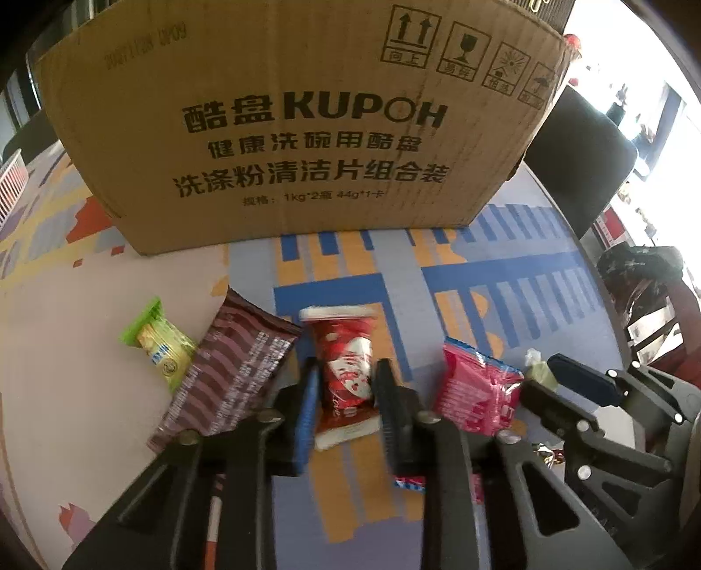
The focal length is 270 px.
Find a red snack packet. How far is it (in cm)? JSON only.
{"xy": [339, 329], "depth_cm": 12.3}
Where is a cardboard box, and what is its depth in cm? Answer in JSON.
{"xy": [210, 121], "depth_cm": 7.5}
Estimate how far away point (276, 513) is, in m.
0.094
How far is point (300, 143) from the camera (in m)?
0.096
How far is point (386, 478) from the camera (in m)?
0.107
